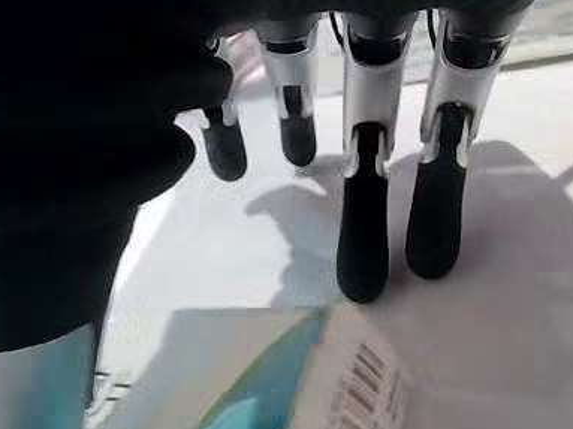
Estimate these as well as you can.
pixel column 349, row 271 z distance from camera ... 11.9cm
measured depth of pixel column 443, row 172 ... 11.0cm
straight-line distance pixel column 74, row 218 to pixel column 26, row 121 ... 1.3cm
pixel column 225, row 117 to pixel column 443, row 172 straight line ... 6.3cm
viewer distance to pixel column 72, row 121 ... 5.4cm
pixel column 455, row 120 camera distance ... 10.9cm
